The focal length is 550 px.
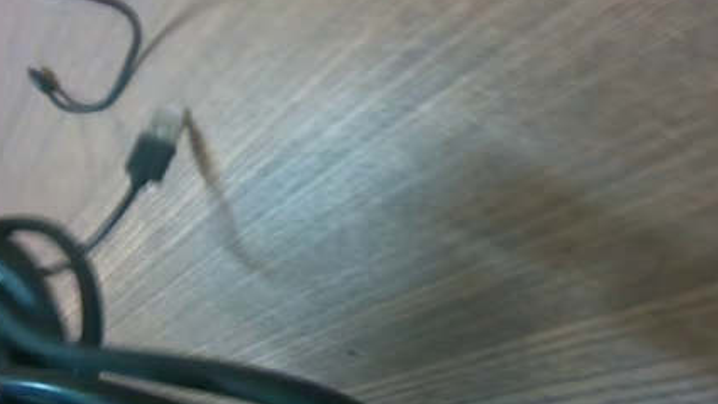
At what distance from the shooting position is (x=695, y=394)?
10.3 cm

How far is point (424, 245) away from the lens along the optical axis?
146 mm

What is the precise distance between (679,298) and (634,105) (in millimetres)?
40

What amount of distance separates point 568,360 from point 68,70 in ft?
0.96

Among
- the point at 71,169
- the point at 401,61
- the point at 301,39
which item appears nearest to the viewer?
the point at 401,61

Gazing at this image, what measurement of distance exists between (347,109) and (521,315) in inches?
3.06

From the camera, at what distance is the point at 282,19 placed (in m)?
0.18

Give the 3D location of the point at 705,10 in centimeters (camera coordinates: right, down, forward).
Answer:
(6.5, -3.6, 10.3)

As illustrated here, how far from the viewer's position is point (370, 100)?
15.8cm

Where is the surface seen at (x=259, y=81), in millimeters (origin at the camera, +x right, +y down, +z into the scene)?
(-34, -41, 192)

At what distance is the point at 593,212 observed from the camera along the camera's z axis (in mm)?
116

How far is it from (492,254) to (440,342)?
0.094 ft

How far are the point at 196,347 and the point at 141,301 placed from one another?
0.159ft

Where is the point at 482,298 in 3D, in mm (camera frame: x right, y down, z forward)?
(31, 24, 134)

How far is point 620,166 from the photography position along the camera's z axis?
112mm

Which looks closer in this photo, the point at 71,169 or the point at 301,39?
the point at 301,39

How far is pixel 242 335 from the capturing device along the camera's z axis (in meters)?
0.20

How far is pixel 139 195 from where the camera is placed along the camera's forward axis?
0.25m

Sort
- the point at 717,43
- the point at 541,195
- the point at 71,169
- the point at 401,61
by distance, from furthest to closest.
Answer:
the point at 71,169, the point at 401,61, the point at 541,195, the point at 717,43

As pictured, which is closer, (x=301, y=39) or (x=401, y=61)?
(x=401, y=61)

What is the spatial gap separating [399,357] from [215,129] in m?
0.11

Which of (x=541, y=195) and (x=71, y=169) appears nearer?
(x=541, y=195)

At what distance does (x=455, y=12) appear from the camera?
0.458 ft
